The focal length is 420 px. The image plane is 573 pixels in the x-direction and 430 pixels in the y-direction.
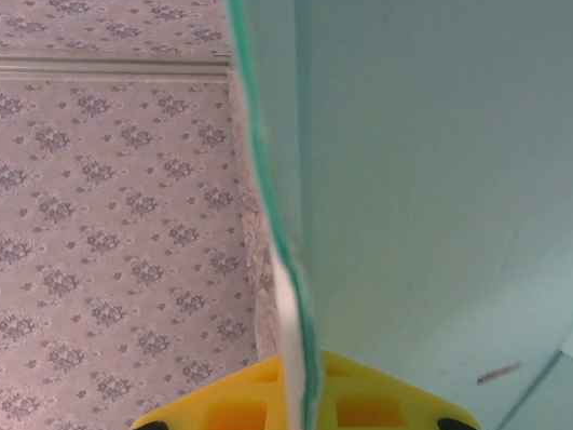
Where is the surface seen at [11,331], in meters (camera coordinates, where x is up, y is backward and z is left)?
(-0.174, -0.636, 0.412)

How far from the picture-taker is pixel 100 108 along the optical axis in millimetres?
716

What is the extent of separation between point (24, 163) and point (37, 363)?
0.310m

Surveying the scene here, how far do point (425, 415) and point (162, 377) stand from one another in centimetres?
70.1

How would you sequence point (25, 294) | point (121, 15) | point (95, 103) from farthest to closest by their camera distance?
point (95, 103) → point (25, 294) → point (121, 15)

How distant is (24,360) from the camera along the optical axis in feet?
2.086

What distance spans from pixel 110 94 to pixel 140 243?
0.855 feet

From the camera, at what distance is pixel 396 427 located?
0.065 m

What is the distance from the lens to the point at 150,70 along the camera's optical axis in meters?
0.732

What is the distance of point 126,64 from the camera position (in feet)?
2.362

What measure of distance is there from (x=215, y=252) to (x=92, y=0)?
0.415m

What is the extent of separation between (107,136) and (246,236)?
0.291 meters

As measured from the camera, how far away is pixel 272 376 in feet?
0.264

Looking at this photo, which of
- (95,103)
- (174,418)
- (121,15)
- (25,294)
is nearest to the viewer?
(174,418)

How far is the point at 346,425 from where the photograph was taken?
7.2 centimetres

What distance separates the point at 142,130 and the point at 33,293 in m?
0.312

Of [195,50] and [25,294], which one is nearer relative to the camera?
[25,294]

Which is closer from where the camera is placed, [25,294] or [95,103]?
[25,294]

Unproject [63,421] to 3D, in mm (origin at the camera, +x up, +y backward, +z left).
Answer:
(-312, -639, 337)

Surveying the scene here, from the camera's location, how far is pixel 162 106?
746mm

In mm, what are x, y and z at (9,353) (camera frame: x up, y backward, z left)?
(-206, -632, 413)

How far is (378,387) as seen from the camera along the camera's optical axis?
0.073 metres

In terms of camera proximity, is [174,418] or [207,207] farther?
[207,207]
